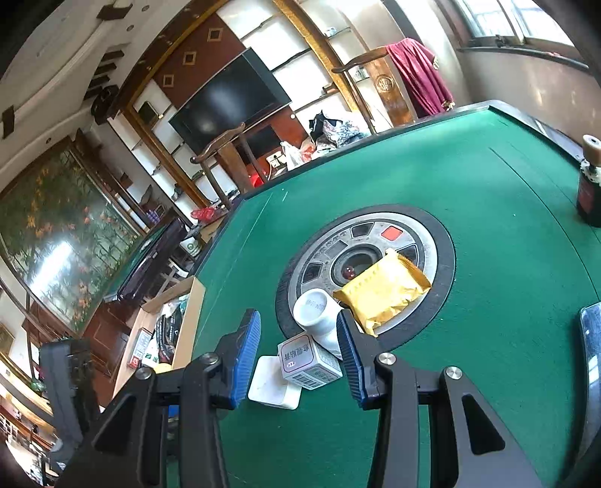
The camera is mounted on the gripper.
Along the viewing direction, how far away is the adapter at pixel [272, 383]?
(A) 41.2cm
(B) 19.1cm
B

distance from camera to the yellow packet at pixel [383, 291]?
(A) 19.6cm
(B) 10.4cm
A

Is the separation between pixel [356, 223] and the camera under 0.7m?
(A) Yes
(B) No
A

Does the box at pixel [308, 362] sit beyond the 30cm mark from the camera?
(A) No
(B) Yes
A

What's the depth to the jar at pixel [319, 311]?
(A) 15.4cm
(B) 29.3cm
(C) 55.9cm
A

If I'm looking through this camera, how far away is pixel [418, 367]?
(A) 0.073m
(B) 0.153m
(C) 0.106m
B

